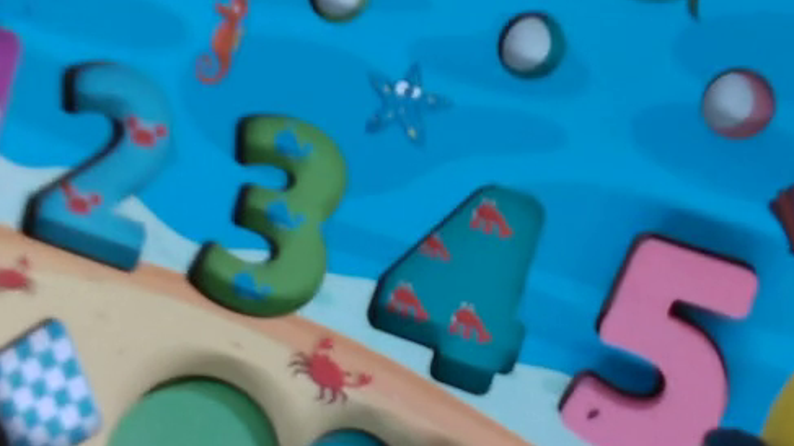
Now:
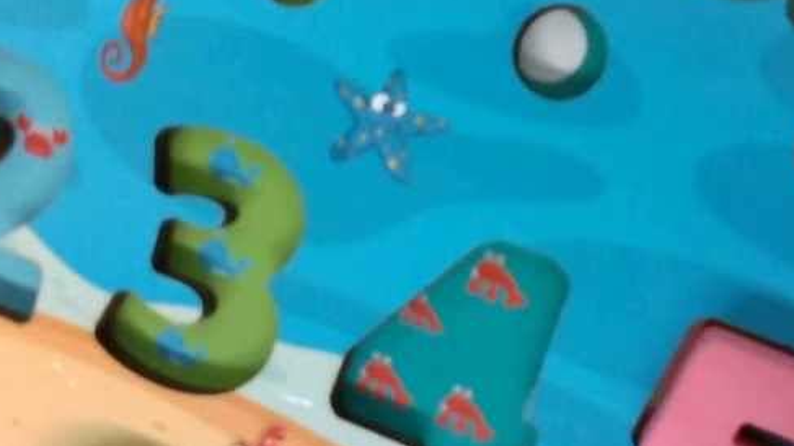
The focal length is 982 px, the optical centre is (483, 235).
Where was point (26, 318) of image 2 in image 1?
[131, 268]
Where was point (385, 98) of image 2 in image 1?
[405, 85]
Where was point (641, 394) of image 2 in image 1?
[601, 293]
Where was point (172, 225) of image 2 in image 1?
[246, 188]
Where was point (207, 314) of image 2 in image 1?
[273, 256]
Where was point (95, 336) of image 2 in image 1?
[186, 277]
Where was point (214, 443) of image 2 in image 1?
[278, 355]
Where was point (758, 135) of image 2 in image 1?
[674, 97]
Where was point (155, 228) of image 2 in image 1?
[234, 191]
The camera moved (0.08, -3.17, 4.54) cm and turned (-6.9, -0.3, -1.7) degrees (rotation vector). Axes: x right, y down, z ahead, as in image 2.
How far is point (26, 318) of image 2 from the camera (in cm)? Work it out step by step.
Match in image 1: (131, 268)
Lens distortion: small
Corrected for the turn = (131, 268) rotated by (6.9, 0.3, 1.7) degrees = (136, 139)
Disparity in y = 139 - 318 = -179 px
Pixels from centre = 139 - 235 = -96 px
Depth = (focal length * move down - pixels from centre * move ahead) / disparity = (982 * (-3.17) - (-96) * 4.54) / (-179) = (-3112.94 - (-435.84)) / (-179) = -2677.1 / (-179) = 15.0 cm
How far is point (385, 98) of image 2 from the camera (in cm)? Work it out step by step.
Match in image 1: (405, 85)
Lens distortion: small
Corrected for the turn = (405, 85) rotated by (6.9, 0.3, 1.7) degrees = (415, -41)
Disparity in y = -41 - 98 = -139 px
Pixels from centre = -41 - 235 = -276 px
Depth = (focal length * move down - pixels from centre * move ahead) / disparity = (982 * (-3.17) - (-276) * 4.54) / (-139) = (-3112.94 - (-1253.04)) / (-139) = -1859.9 / (-139) = 13.4 cm
